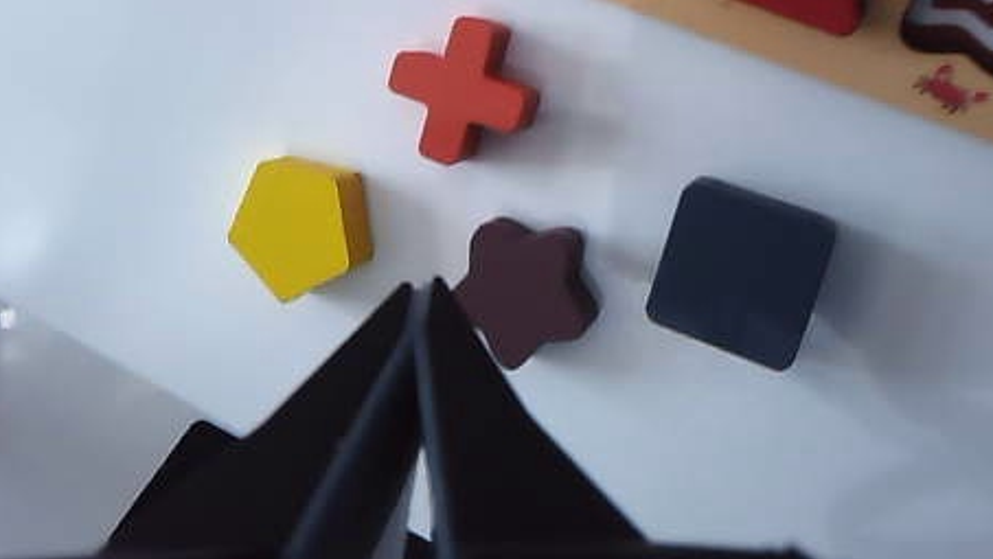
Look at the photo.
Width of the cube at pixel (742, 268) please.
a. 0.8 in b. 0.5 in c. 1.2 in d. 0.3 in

c.

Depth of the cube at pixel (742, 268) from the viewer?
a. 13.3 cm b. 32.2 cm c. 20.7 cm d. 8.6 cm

c.

